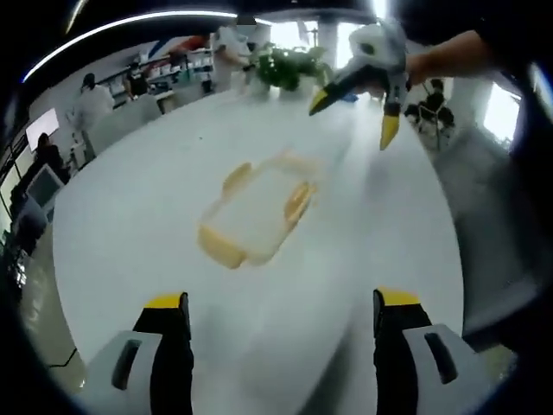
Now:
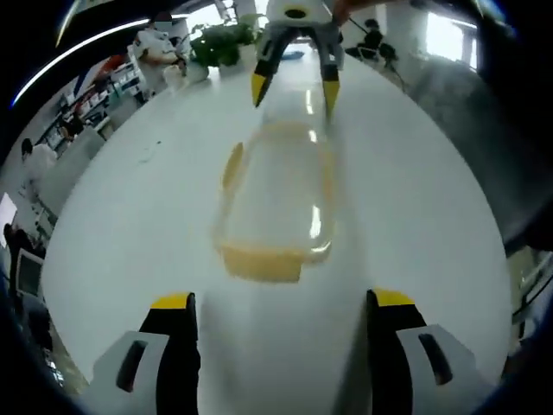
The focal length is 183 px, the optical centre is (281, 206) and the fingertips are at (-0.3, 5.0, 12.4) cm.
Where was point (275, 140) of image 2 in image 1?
[283, 169]
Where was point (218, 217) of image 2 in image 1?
[209, 208]
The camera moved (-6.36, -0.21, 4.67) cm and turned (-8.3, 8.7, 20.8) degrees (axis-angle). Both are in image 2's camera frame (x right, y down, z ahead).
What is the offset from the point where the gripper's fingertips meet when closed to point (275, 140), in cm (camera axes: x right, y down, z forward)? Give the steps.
Match in image 1: (283, 169)
Lens distortion: small
Corrected for the turn = (283, 169) rotated by (8.3, -8.7, -20.8) degrees = (236, 147)
Parallax in x = 236 − 275 = -39 px
Pixels from centre = 236 − 281 = -45 px
Depth = (focal length × move right − pixels from centre × move ahead) / parallax = (183 × (-6.36) − (-45) × 4.67) / (-39) = (-1163.88 − (-210.15)) / (-39) = -953.73 / (-39) = 24.5 cm
Right of the camera ≈ -0.9 cm
Down from the camera ≈ -9.3 cm
Offset = (right, down, depth) − fingertips = (-0.9, -9.3, 24.5) − (-0.3, 5.0, 12.4) = (-0.6, -14.3, 12.1) cm
Would the fingertips close on that exact spot? no
